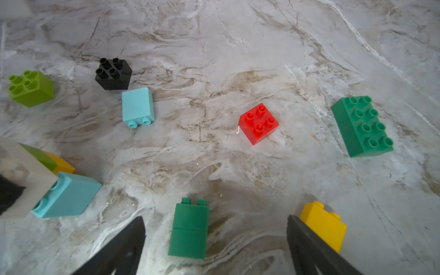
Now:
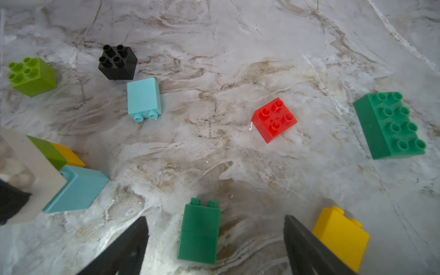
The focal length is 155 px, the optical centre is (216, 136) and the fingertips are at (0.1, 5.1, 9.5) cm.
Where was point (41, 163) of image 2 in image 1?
[34, 163]
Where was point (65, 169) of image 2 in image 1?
[59, 175]
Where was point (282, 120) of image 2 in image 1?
[266, 123]
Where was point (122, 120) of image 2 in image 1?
[117, 127]
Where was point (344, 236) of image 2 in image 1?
[323, 228]
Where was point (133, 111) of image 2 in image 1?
[127, 119]
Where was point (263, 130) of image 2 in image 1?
[249, 133]
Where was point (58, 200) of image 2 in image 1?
[52, 205]
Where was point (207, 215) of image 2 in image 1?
[197, 213]
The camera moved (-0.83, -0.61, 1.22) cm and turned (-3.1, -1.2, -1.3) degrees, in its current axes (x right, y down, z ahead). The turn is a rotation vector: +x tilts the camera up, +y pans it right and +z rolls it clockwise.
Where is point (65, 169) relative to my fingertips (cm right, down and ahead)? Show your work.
Same point in image 1: (59, 175)
Lens distortion: small
Corrected for the turn = (59, 175) rotated by (3.1, 1.2, 1.3) degrees = (66, 162)
Shift in y = 162 - 169 = -7 px, too small to triangulate
Depth ≈ 12.5 cm
Right of the camera ≈ -12.3 cm
Down from the camera ≈ 2.5 cm
Offset = (right, down, depth) - fingertips = (-12.3, 2.5, 12.5) - (0.1, 5.1, 9.5) = (-12.4, -2.6, 3.0) cm
If I closed now, would that point be between the fingertips? no
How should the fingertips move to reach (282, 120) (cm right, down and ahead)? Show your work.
Same point in image 1: (266, 123)
Lens distortion: small
Corrected for the turn = (266, 123) rotated by (3.1, 1.2, 1.3) degrees = (270, 116)
Shift in x = 270 - 282 = -12 px
Pixels from centre = 270 - 216 = 54 px
Depth = (focal length × move right - pixels from centre × move ahead) / shift = (155 × (-0.83) - 54 × 1.22) / (-12) = (-128.65 - 65.88) / (-12) = -194.53 / (-12) = 16.2 cm
Right of the camera = (x - centre x) × depth / focal length = (282 - 216) × 16.2 / 155 = 6.9 cm
Down from the camera = (y - centre y) × depth / focal length = (120 - 136) × 16.2 / 155 = -1.7 cm
Offset = (right, down, depth) - fingertips = (6.9, -1.7, 16.2) - (0.1, 5.1, 9.5) = (6.8, -6.8, 6.7) cm
If I closed now, would that point be between the fingertips? no
